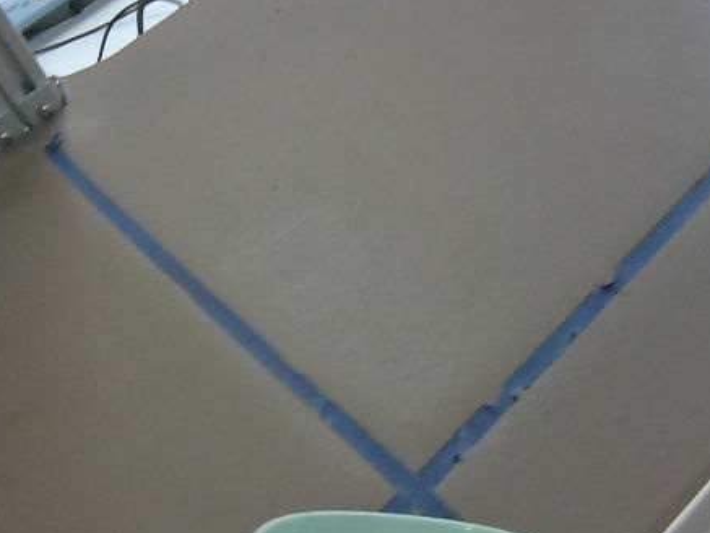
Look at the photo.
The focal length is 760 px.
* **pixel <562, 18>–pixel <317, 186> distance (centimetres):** 19
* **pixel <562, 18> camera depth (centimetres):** 48
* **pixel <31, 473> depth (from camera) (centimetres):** 36
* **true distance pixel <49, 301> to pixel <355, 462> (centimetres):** 21
